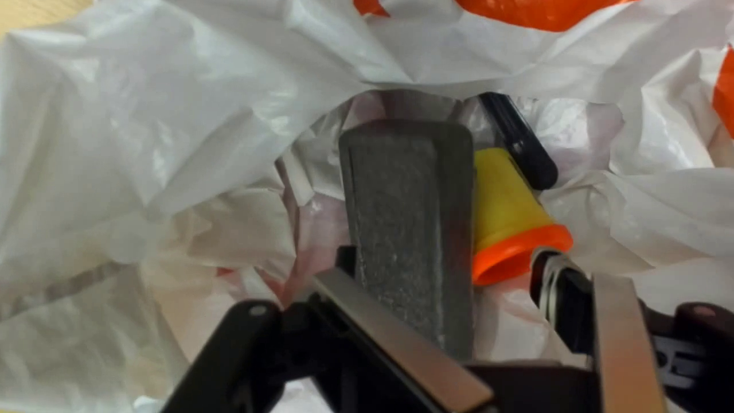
Is the yellow container at column 504, row 195 or the spot at pixel column 315, row 205 the nearer one?
the yellow container at column 504, row 195

camera to the dark grey duster at column 395, row 213 distance pls
Use cm.
17.1 centimetres

Camera-to-spot at pixel column 74, row 311 range in cm?
12.1 centimetres

Camera distance of the spot at pixel column 396, row 172 in cm?
16.4 centimetres

For this image, determine the depth of the spot at pixel column 717, row 225. Use cm.
17.2 centimetres

Estimate the true distance between the spot at pixel column 378, row 159 and the dark grey duster at column 395, row 213. Use cm.
2.3 centimetres

